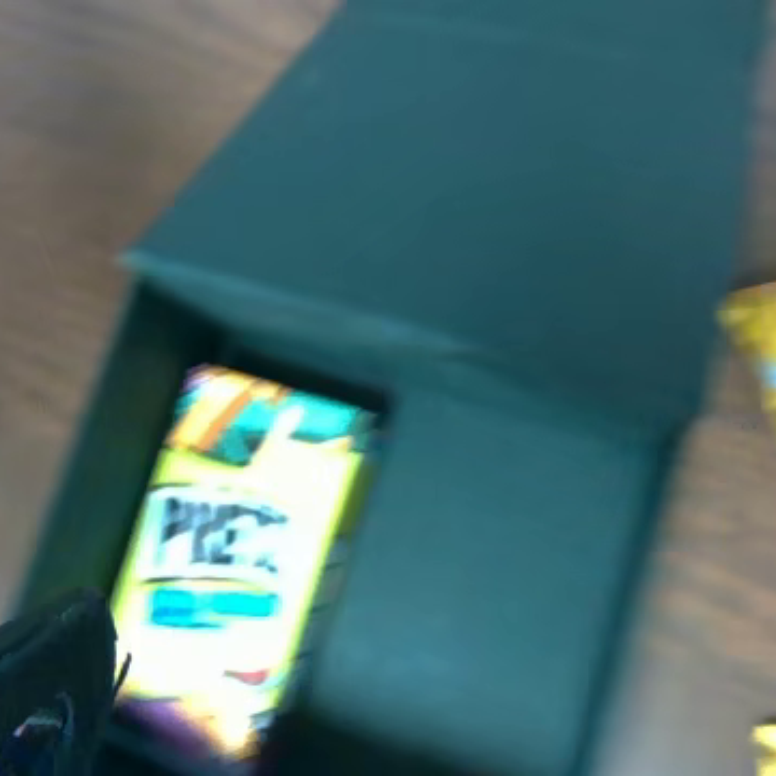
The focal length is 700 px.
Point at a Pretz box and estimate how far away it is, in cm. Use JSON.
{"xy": [246, 537], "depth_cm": 26.7}
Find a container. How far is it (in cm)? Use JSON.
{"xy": [494, 537], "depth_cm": 28.5}
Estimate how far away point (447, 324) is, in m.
0.223
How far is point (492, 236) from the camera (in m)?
0.247
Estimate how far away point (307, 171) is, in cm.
26.9
